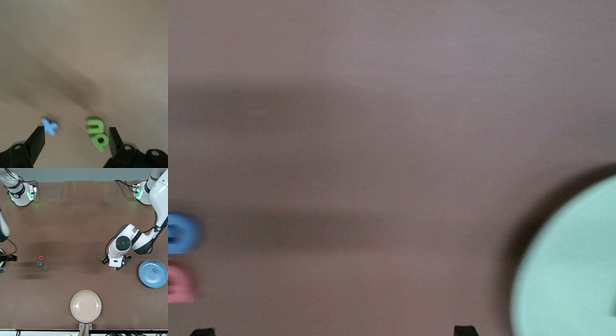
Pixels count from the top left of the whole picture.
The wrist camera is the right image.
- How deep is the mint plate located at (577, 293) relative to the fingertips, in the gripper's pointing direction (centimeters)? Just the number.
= 14.5
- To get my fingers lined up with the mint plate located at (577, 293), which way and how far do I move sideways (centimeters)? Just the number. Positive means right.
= 18.2
